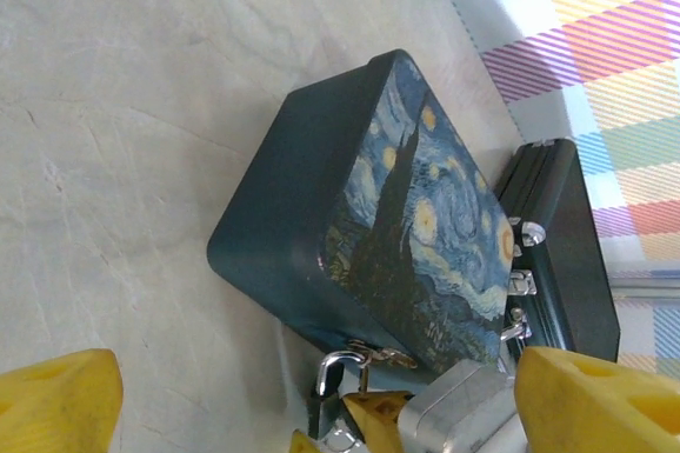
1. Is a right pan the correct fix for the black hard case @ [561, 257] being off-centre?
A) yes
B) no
A
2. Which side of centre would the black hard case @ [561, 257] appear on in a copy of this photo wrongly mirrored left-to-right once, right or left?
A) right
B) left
B
